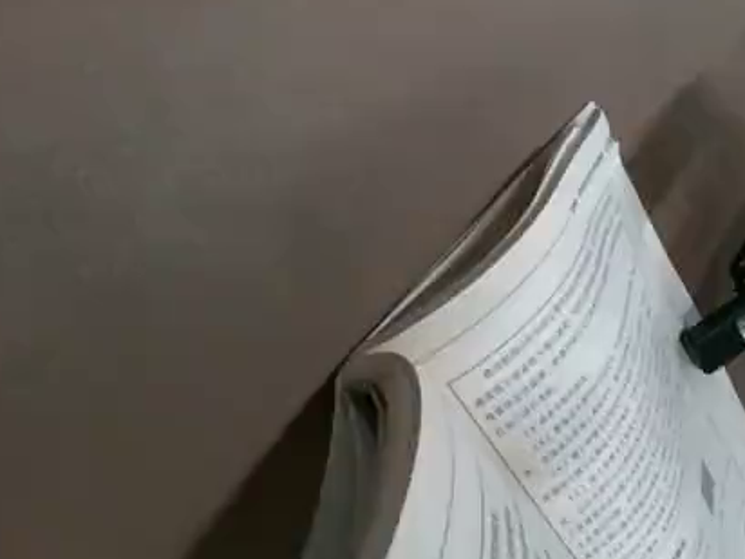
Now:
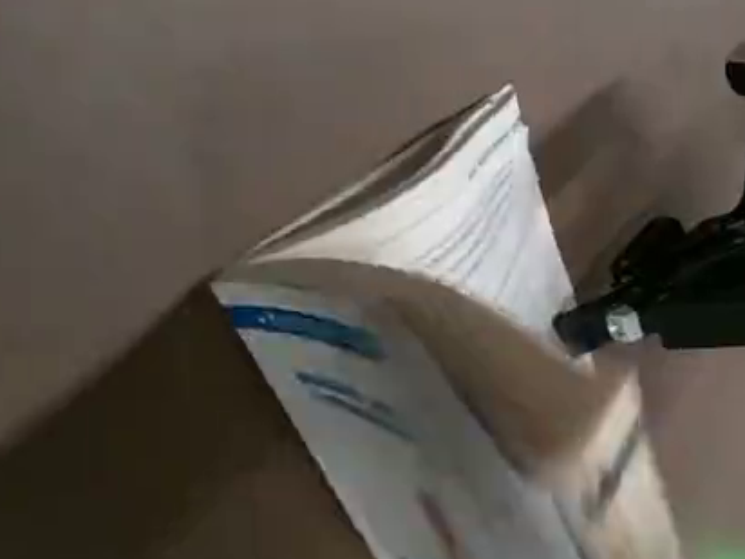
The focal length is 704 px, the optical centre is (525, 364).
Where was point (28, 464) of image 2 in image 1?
out of view
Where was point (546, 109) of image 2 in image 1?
[633, 121]
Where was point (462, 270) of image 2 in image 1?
[583, 309]
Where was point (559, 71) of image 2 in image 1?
[639, 80]
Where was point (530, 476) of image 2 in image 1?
moved
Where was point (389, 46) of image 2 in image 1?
[469, 89]
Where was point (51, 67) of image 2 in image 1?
[154, 179]
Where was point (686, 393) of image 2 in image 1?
out of view
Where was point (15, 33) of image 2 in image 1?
[117, 152]
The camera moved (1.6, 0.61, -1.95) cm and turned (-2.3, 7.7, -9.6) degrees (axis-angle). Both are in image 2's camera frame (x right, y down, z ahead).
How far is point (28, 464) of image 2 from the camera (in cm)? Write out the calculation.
Same point in image 1: out of view, so can't triangulate
Depth by eye ≈ 18.8 cm
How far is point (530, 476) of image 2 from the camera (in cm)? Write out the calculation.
Same point in image 1: it moved, so can't triangulate
Depth by eye ≈ 15.1 cm
